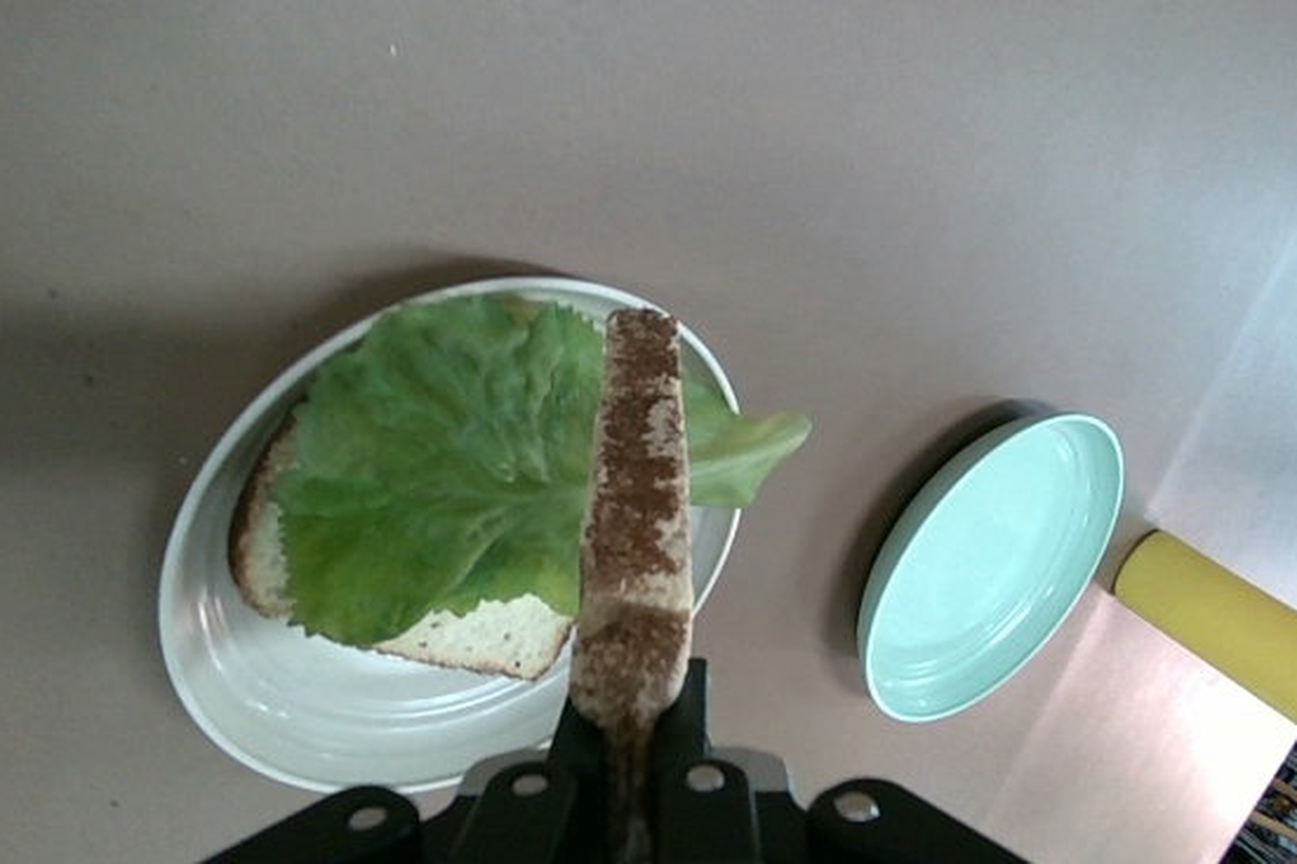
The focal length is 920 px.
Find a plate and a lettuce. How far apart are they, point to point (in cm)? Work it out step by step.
Plate: pixel (987, 559), depth ~ 52.7 cm
Lettuce: pixel (434, 493), depth ~ 24.8 cm
Difference across the image ~ 25.1 cm
Depth difference = 52.7 - 24.8 = 27.9 cm
Straight-line distance = sqrt(difference across the image**2 + depth difference**2) = sqrt(25.1**2 + 27.9**2) = 37.5 cm
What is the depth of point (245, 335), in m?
0.256
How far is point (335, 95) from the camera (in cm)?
24.3
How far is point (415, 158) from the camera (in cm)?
26.1
